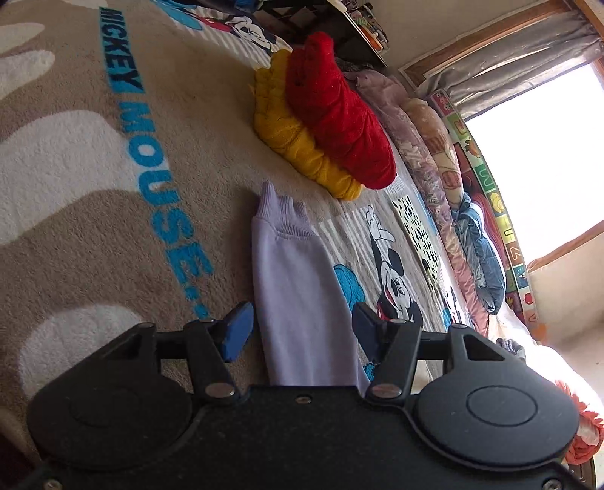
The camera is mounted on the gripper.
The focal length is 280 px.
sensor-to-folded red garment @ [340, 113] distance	28 centimetres
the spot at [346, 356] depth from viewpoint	24 centimetres
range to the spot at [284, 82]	30 centimetres
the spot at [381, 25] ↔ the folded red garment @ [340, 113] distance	183 centimetres
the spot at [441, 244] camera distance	111 centimetres
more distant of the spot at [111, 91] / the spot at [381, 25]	the spot at [381, 25]
